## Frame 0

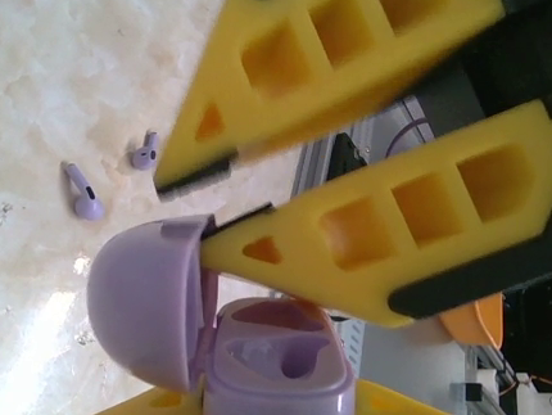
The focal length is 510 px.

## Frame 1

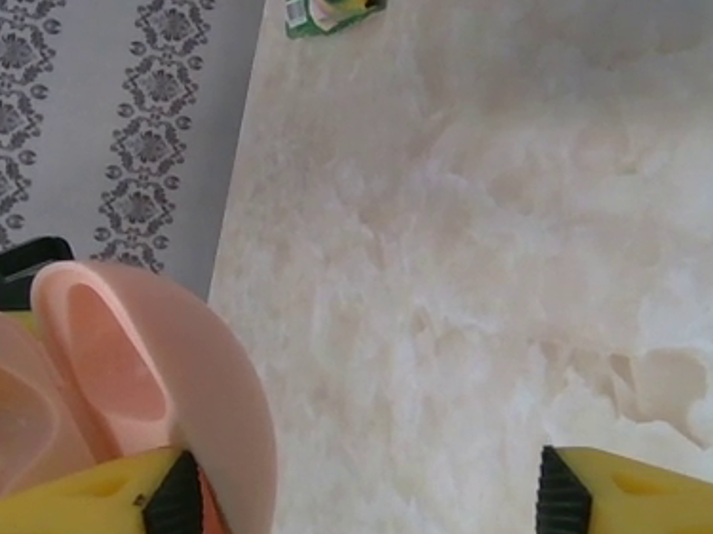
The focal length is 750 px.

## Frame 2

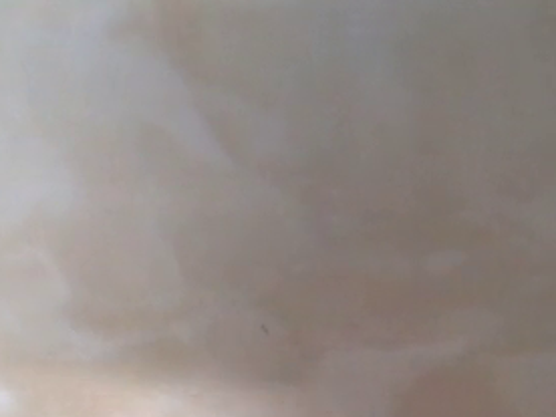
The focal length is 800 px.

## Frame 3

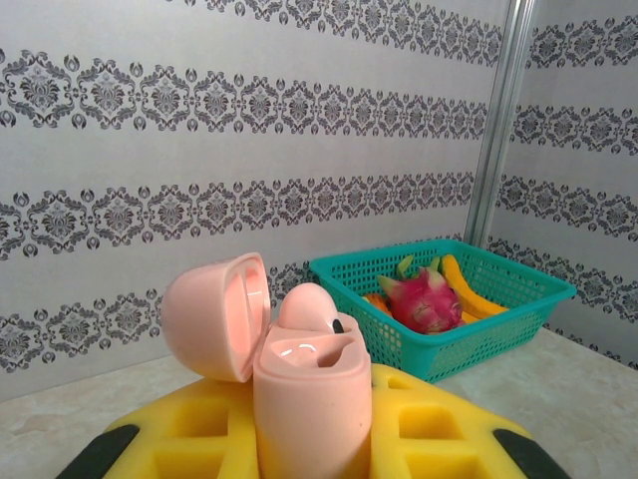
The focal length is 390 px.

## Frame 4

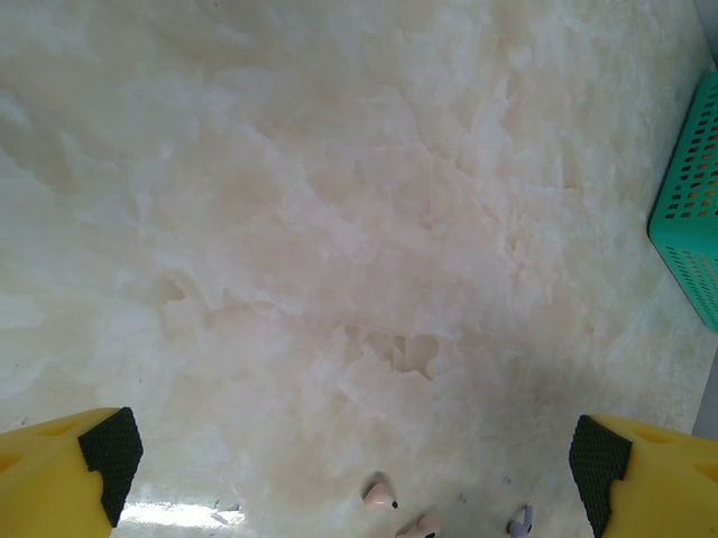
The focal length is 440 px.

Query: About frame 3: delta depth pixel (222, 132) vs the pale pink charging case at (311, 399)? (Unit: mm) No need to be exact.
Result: 436mm
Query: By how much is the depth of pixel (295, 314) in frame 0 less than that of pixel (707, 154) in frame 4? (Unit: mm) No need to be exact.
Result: 329mm
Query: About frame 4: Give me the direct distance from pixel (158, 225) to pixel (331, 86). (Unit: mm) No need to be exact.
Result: 103mm
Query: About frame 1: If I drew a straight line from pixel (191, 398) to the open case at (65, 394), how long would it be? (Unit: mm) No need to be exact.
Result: 25mm
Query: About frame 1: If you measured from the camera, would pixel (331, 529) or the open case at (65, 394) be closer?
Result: the open case at (65, 394)
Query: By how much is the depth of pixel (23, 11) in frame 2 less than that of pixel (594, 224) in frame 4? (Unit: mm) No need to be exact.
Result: 254mm
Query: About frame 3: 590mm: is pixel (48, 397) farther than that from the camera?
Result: no
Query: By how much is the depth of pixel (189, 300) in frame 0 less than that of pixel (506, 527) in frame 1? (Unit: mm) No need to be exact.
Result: 232mm
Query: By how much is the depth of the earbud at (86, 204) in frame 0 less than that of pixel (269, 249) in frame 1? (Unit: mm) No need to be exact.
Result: 309mm
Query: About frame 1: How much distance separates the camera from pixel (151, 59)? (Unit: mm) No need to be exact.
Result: 702mm
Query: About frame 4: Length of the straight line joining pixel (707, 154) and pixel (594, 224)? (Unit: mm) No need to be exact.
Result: 153mm
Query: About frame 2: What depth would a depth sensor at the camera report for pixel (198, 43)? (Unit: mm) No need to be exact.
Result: 112mm
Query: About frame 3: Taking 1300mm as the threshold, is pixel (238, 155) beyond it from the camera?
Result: no
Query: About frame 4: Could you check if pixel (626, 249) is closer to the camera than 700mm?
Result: yes
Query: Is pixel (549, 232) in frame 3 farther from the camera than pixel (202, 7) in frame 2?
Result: yes
